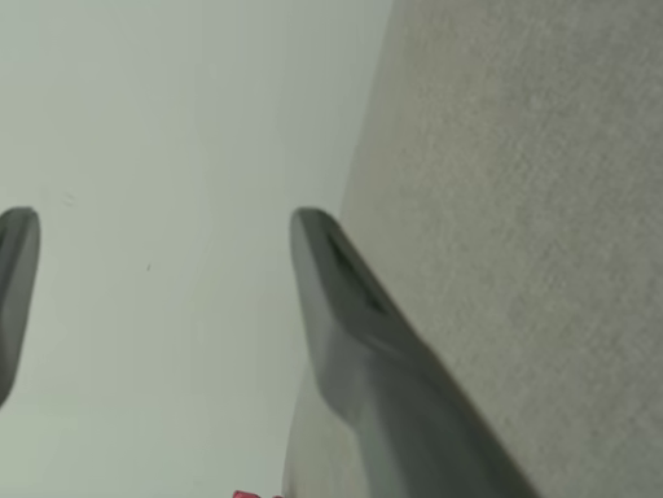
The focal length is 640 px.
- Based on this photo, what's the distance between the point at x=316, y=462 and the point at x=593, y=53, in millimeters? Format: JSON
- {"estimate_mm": 422}
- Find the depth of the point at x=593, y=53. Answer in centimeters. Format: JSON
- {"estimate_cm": 21.8}
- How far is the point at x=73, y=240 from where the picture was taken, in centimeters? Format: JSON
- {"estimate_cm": 70.0}
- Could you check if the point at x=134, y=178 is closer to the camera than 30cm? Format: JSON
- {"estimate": false}
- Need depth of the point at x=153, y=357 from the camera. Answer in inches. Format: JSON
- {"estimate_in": 33.9}
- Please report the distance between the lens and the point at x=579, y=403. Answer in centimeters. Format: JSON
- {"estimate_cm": 23.1}
